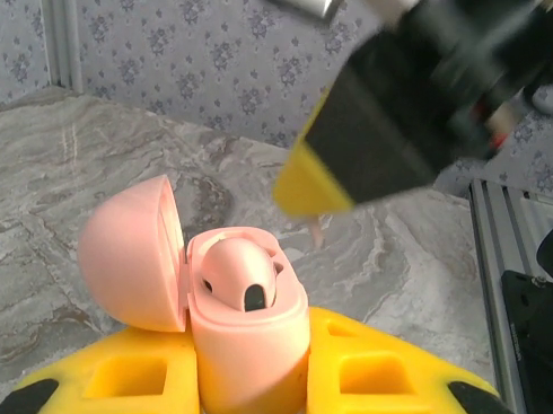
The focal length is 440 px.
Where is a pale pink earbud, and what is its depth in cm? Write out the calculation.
Pixel: (237, 267)
Edges: (201, 274), (275, 274)
Apparent size = 275 - 201 = 74 px
Real size ≈ 1.3 cm
Depth = focal length * real size / apparent size = 440 * 1.3 / 74 = 7.7 cm
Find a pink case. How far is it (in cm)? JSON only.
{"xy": [253, 354], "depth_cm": 7.0}
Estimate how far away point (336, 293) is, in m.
0.44
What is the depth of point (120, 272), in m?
0.07
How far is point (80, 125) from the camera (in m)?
0.66
